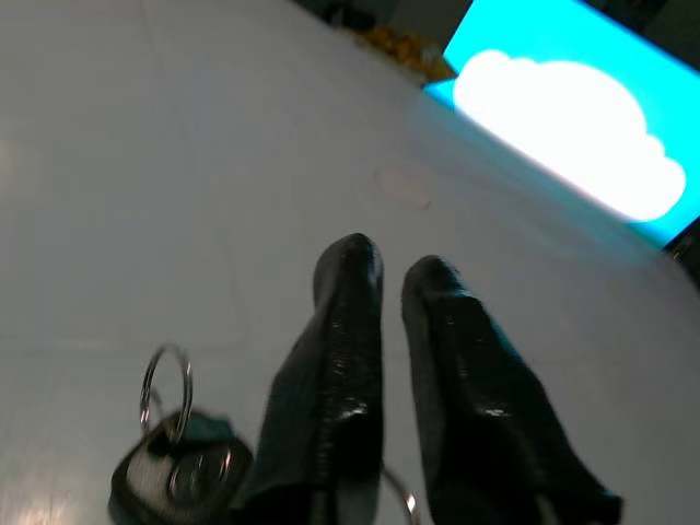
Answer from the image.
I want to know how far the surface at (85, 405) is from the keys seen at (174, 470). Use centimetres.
Best guess: 3.2 centimetres.
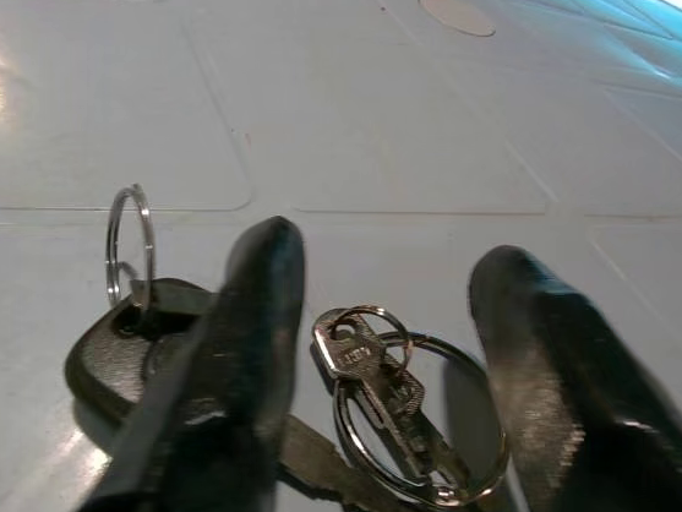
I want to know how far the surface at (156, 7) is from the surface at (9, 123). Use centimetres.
Best guess: 8.6 centimetres.
